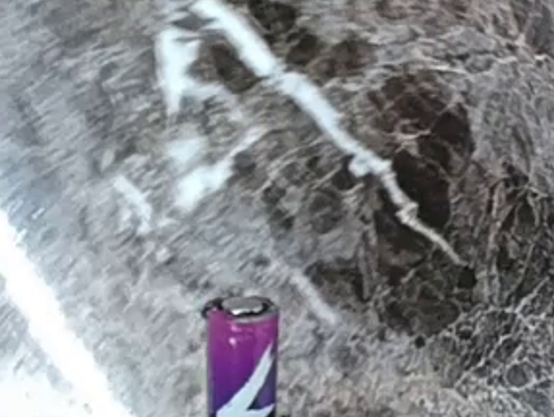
The distance from the camera to the spot at pixel column 184, row 342 comes out to 167 millimetres.
Relative to the camera, the spot at pixel column 261, row 49 sits at a depth of 153 millimetres.
Weighing the spot at pixel column 248, row 369 against the spot at pixel column 132, row 45 for camera distance, the nearer is the spot at pixel column 248, row 369.
